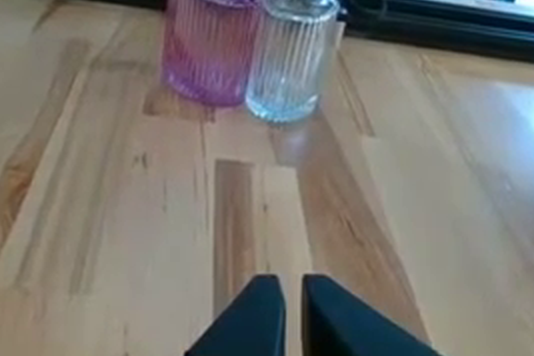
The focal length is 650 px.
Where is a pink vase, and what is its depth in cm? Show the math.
Position in the image: (213, 1)
Endpoints: (167, 24), (255, 33)
Apparent size = sqrt((255 - 167)^2 + (33 - 24)^2) = 88 px
Actual size: about 5.5 cm
Depth = focal length * actual size / apparent size = 650 * 5.5 / 88 = 40.6 cm
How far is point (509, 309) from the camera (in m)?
0.29
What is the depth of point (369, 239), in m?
0.31
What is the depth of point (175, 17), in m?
0.40
